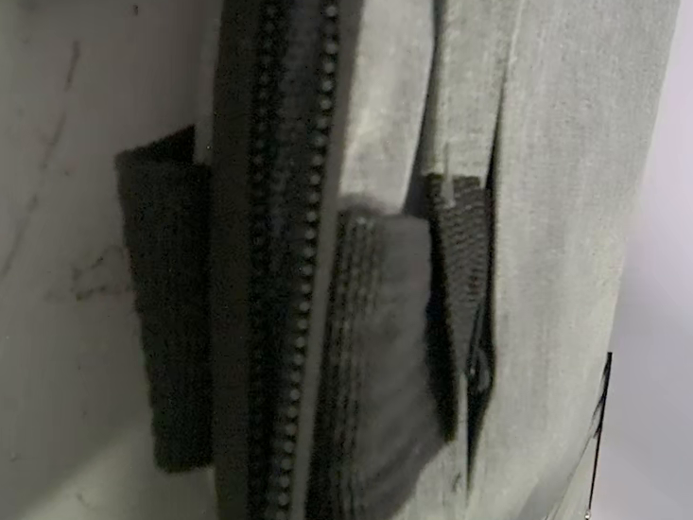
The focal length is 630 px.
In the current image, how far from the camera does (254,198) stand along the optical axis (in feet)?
0.233

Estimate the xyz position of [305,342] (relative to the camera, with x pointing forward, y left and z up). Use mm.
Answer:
(75, 5, -9)

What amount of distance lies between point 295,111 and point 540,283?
154mm

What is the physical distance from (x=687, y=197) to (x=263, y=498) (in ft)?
1.601

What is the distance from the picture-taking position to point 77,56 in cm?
8.5

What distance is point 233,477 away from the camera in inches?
3.04

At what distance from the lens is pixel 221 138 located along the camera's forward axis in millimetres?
71

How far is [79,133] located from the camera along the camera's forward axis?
0.292 feet

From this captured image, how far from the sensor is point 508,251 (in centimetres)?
15.3

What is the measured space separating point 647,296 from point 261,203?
524 mm

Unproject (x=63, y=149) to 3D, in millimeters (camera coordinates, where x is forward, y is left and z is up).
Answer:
(87, 41, 15)

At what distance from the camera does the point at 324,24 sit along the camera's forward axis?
66 mm

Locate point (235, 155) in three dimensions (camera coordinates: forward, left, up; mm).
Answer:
(70, 13, 11)

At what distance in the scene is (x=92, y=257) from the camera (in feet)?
0.318

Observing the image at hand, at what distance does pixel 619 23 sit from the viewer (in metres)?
0.225
